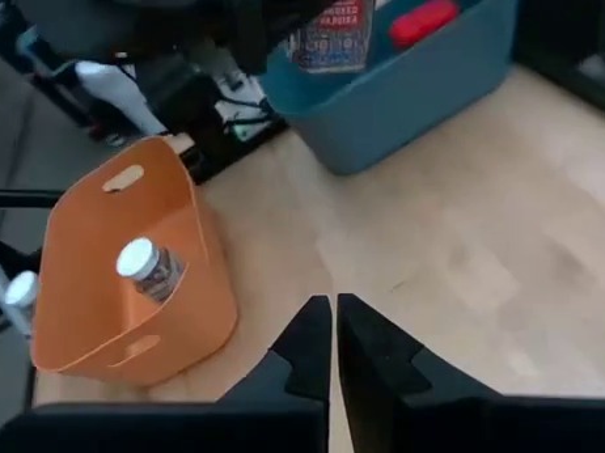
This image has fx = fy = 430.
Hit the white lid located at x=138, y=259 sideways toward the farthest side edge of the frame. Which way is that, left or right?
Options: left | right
right
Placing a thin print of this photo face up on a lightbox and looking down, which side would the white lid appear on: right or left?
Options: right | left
left
